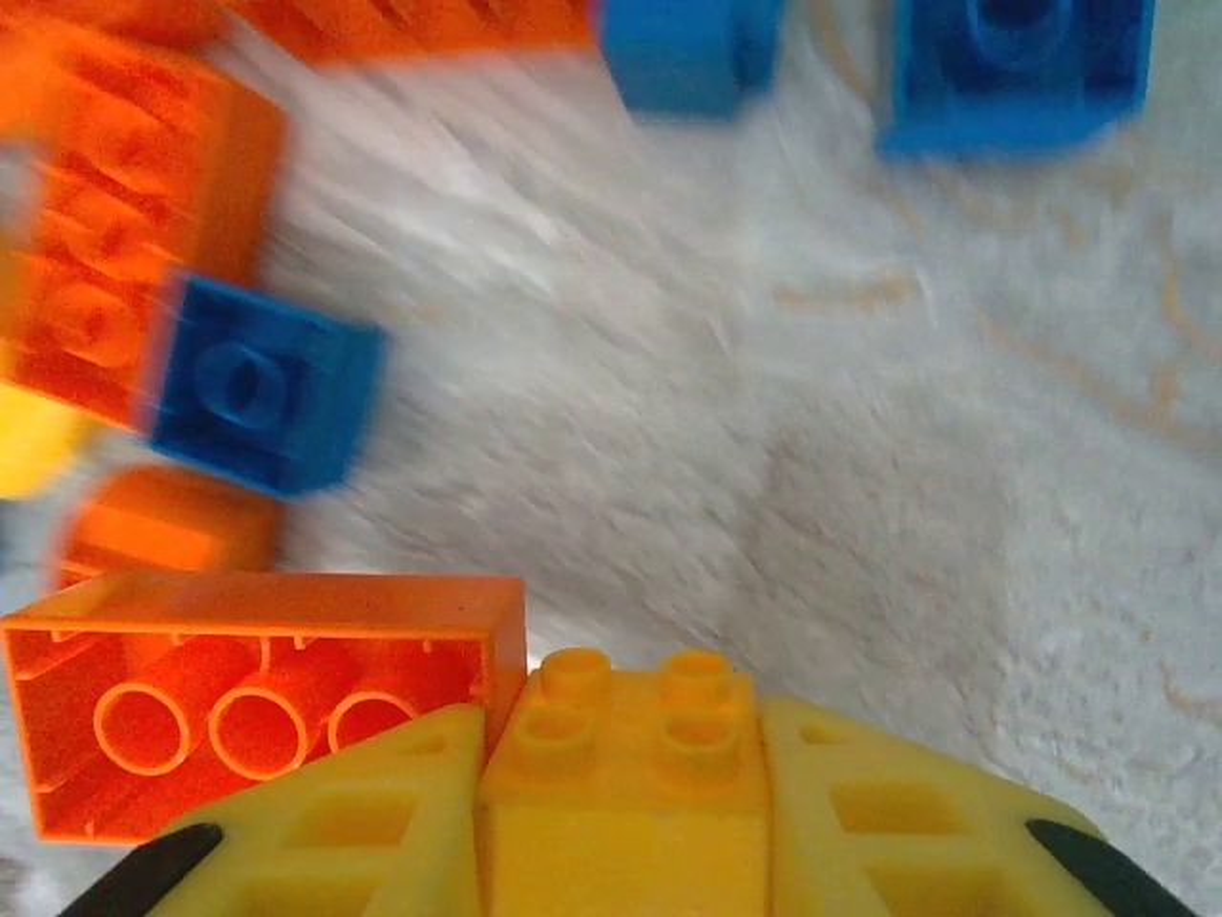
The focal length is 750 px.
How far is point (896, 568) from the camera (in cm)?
13.1
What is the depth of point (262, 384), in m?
0.13
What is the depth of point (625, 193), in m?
0.13
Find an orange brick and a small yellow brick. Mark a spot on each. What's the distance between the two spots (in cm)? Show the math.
Orange brick: pixel (249, 698), depth ~ 9.1 cm
Small yellow brick: pixel (621, 755), depth ~ 7.7 cm
Difference in the image plane ~ 4.6 cm
Depth difference = 9.1 - 7.7 = 1.4 cm
Total distance = sqrt(difference in the image plane**2 + depth difference**2) = sqrt(4.6**2 + 1.4**2) = 4.8 cm
